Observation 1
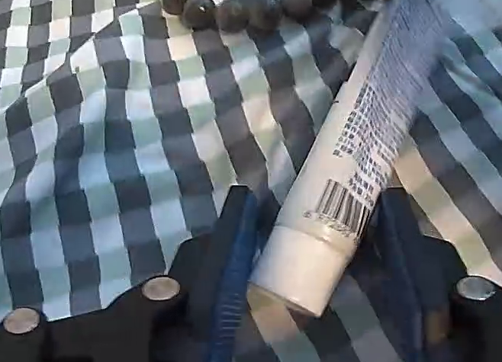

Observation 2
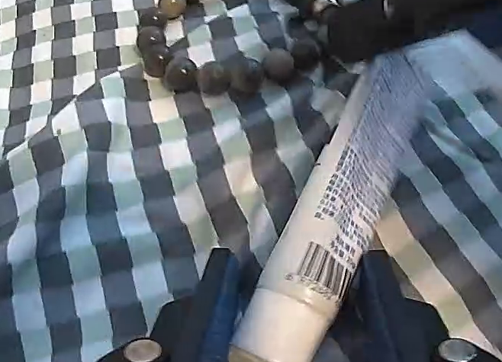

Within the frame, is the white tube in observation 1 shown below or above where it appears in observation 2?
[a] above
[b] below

[a] above

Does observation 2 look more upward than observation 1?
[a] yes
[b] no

[a] yes

